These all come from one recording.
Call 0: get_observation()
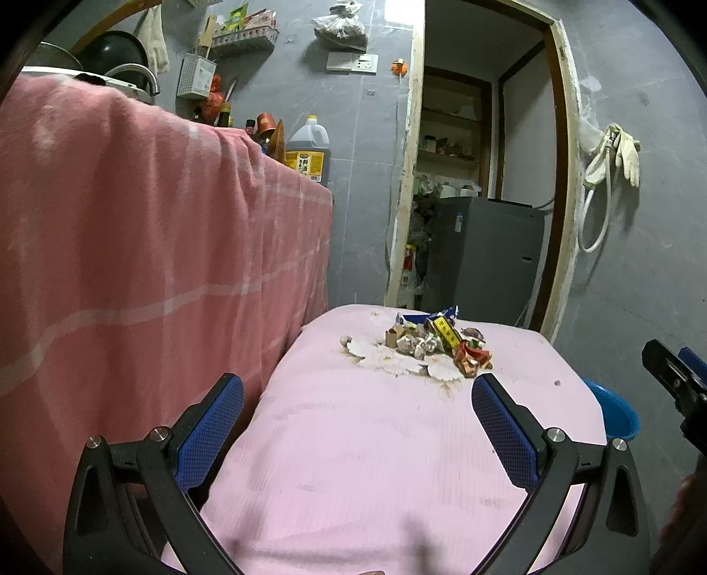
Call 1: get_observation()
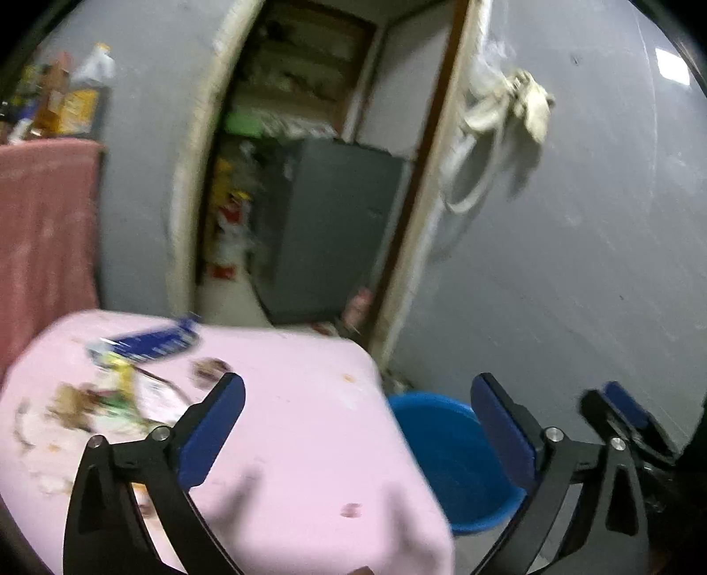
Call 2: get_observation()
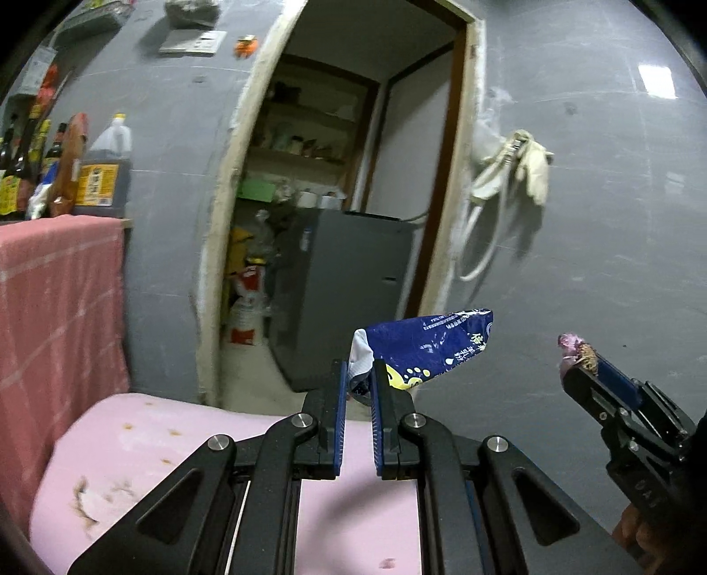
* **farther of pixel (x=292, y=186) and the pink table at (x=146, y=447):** Pixel (x=292, y=186).
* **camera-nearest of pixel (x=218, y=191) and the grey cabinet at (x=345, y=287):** Pixel (x=218, y=191).
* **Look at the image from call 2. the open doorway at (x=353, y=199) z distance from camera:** 185.4 centimetres.
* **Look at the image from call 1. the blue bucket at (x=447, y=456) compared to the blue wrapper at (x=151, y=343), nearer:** The blue wrapper.
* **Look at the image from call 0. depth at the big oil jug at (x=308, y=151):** 69.0 centimetres.
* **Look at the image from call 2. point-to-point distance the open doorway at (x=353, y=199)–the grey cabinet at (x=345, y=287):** 96.9 centimetres.
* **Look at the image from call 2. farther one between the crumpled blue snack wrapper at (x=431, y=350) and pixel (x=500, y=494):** The crumpled blue snack wrapper at (x=431, y=350).
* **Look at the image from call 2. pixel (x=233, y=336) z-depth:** 150.4 centimetres.
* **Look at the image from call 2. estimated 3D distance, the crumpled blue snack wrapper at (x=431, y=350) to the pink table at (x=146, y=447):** 33.1 centimetres.
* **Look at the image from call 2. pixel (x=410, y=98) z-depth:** 136.6 centimetres.
